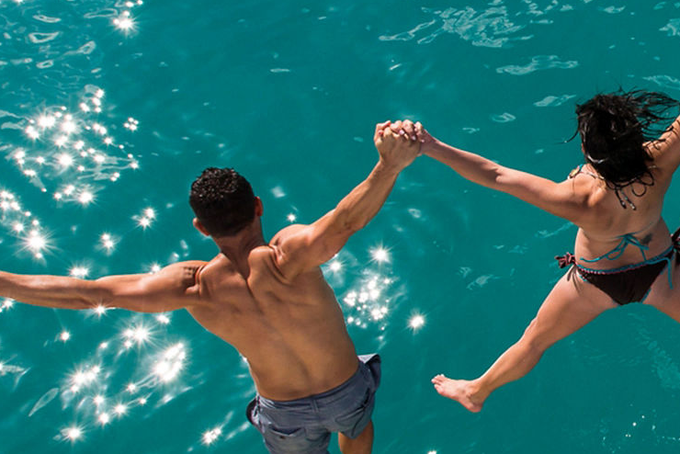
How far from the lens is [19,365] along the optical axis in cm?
687

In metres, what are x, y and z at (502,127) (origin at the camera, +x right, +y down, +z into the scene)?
(1.50, -0.92, 7.92)

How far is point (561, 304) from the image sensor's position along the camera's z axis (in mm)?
5158

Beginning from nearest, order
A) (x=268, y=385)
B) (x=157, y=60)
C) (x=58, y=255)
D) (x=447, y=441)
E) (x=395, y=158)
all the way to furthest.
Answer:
(x=395, y=158), (x=268, y=385), (x=447, y=441), (x=58, y=255), (x=157, y=60)

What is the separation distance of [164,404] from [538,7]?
5514 mm

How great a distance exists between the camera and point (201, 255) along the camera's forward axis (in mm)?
7443

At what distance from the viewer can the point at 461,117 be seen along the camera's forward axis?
26.6ft

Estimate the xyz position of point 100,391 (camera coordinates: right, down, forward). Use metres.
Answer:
(-1.82, 1.26, 6.69)

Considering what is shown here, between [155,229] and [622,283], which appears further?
[155,229]

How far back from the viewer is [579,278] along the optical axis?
5.05 meters

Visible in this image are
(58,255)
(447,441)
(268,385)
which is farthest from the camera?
(58,255)

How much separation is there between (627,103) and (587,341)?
109 inches

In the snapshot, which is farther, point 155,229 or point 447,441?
point 155,229

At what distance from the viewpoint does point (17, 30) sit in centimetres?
954

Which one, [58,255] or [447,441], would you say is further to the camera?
[58,255]

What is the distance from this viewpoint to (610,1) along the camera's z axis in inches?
348

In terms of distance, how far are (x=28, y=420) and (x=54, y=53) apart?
4234mm

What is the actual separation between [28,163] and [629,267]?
18.7 feet

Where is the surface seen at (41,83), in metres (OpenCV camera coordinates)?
(-2.95, -1.42, 8.93)

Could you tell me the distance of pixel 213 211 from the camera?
4106 millimetres

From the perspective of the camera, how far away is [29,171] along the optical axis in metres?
8.14

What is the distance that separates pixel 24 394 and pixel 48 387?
176 mm

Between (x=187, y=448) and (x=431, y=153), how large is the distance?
325cm
